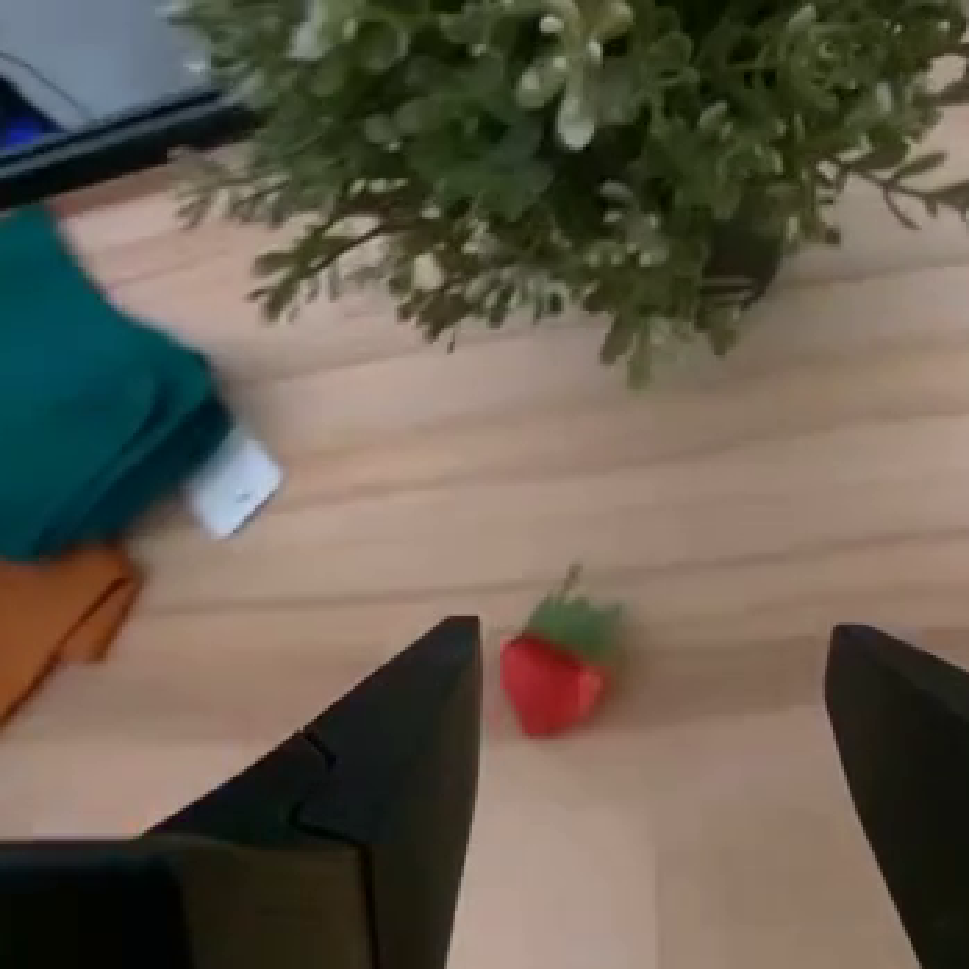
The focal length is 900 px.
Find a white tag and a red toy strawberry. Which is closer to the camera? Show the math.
White tag: at (237, 481), depth ~ 35.6 cm
Red toy strawberry: at (551, 656), depth ~ 26.2 cm
Comparison: 26.2 < 35.6
Closer: red toy strawberry
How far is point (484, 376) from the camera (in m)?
0.336
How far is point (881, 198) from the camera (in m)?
0.303
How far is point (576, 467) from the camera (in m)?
0.311
